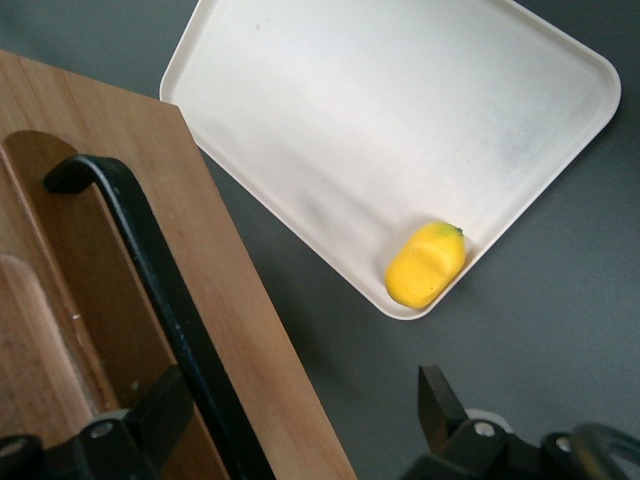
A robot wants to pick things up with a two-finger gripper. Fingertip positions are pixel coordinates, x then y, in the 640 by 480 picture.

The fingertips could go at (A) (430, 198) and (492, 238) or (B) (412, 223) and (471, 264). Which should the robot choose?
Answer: B

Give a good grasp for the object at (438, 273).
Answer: [[396, 236], [460, 287]]

